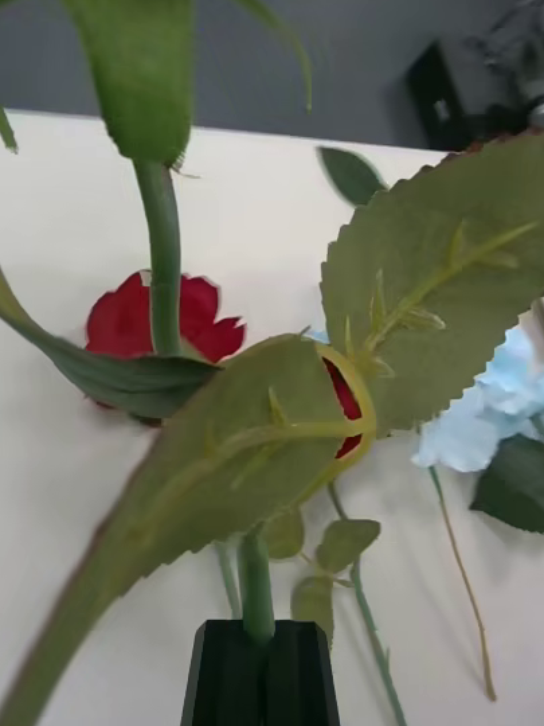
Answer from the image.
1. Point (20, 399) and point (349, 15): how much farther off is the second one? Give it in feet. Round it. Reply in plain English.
Depth-wise, point (349, 15) exceeds point (20, 399) by 6 feet.
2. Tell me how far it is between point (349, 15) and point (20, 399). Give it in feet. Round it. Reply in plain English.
The direct distance between point (349, 15) and point (20, 399) works out to 8 feet.
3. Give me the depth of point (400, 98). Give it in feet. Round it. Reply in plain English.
The camera sees point (400, 98) at a depth of 7 feet.
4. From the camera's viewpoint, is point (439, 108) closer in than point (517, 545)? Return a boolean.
False
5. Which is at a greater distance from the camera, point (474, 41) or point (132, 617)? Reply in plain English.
Between point (474, 41) and point (132, 617), the more distant from the lens is point (474, 41).
